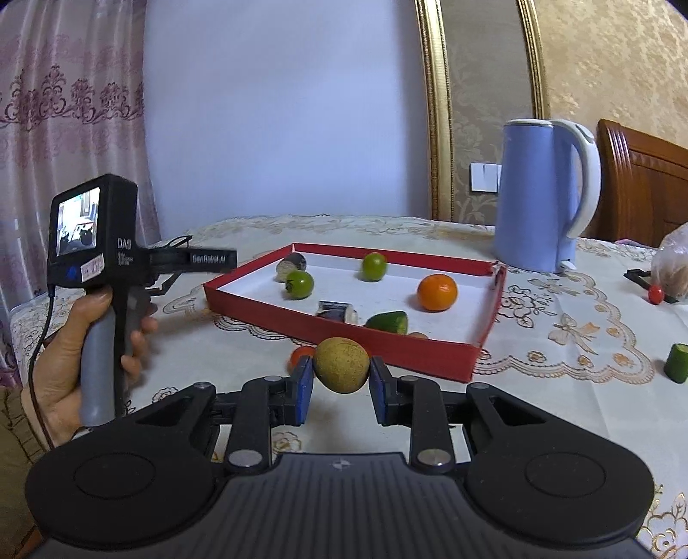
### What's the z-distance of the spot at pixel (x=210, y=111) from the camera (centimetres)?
109.6

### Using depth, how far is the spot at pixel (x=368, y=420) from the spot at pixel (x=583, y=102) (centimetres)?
121.7

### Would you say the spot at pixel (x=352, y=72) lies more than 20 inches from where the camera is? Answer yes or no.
Yes

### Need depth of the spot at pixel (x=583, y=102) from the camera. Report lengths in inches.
28.8

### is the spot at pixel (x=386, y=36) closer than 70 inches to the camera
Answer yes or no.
Yes

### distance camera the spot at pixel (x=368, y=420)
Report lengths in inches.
8.1

